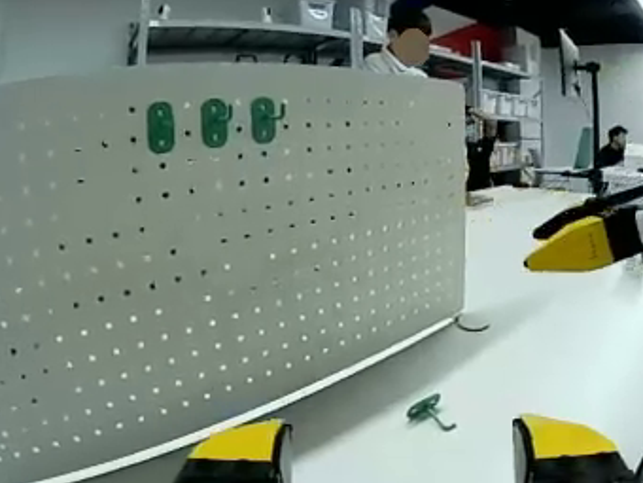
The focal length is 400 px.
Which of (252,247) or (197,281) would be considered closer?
(197,281)

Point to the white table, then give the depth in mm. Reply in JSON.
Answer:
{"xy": [581, 296], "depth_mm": 613}

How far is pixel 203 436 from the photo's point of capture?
387mm

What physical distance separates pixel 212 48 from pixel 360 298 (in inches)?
107.56

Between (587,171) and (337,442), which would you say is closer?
(337,442)

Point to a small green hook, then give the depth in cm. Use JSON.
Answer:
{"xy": [432, 413], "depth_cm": 38.8}

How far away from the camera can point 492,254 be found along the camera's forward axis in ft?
2.97

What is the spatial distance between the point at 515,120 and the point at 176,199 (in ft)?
14.91

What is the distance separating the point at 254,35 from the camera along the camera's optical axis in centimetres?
239.8

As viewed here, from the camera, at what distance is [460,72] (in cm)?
385.0

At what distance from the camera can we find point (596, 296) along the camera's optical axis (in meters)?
0.60

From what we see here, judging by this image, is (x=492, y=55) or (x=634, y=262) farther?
(x=492, y=55)

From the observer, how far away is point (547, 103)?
4695mm

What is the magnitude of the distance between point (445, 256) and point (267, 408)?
329mm

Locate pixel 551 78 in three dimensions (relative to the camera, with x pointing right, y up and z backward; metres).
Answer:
(3.130, 2.322, -4.598)

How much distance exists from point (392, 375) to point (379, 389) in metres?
0.03

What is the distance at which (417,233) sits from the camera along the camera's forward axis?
0.52 meters

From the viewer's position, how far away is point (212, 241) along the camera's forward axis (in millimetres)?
369

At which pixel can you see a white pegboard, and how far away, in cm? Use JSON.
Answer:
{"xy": [165, 275], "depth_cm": 34.9}

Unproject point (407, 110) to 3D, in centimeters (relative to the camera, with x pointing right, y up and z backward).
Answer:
(10.4, 16.5, -47.7)
